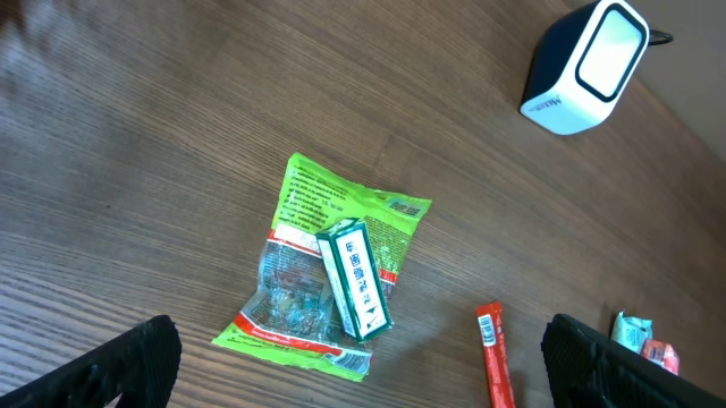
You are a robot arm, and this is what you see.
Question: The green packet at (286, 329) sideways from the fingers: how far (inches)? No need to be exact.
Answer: 2 in left

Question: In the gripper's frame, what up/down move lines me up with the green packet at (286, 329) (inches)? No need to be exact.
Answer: 5 in down

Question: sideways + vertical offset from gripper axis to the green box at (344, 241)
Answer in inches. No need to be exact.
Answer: 1 in left, 3 in down

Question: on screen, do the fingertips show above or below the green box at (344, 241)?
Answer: below

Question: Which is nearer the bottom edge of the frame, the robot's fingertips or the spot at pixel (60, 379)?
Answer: the spot at pixel (60, 379)

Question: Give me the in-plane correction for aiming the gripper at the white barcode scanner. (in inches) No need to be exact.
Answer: 9 in right, 2 in up

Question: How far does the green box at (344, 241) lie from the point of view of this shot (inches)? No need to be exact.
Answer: around 11 in

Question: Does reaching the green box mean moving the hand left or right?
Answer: left

